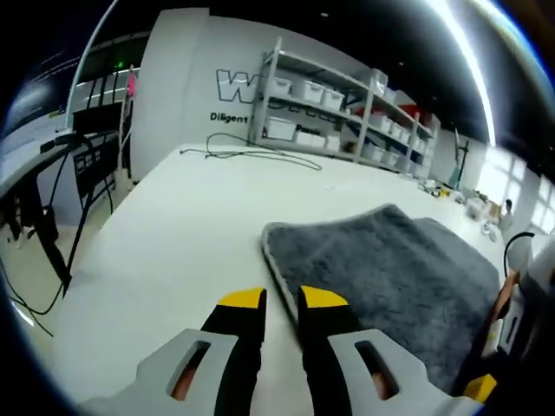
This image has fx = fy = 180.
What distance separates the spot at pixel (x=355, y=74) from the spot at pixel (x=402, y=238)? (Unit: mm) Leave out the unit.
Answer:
3561
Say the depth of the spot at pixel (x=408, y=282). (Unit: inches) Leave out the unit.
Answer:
7.1
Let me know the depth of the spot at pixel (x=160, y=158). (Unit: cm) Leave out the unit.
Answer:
210.6
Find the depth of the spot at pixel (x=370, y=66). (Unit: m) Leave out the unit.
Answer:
2.472
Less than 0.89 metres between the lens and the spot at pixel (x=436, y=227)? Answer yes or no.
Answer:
yes
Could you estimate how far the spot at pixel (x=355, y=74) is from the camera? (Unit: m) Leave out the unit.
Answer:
2.510
